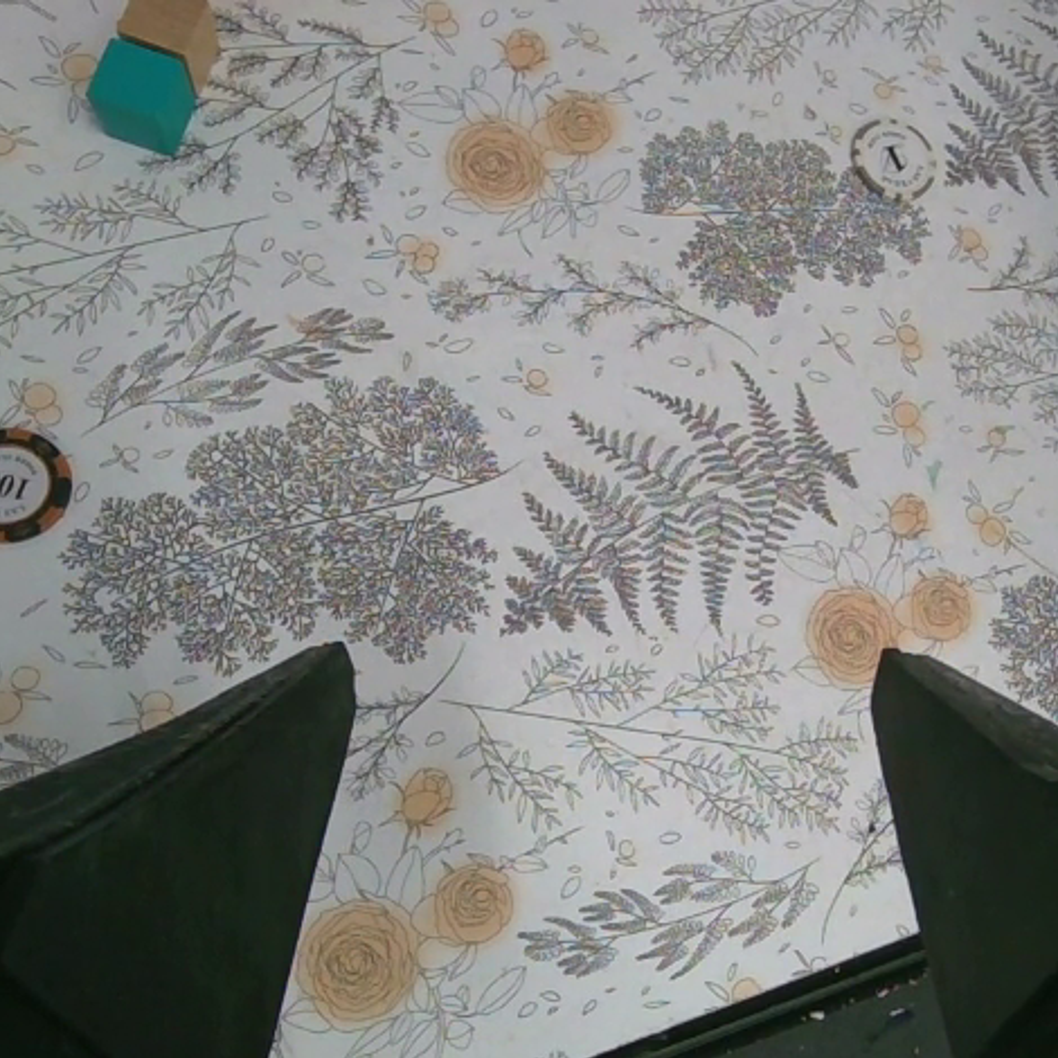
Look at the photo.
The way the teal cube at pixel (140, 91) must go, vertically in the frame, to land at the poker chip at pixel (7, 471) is down.
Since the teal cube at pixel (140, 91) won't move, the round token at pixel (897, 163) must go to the left in the image to meet it.
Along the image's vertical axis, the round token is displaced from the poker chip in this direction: up.
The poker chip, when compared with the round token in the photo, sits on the left.
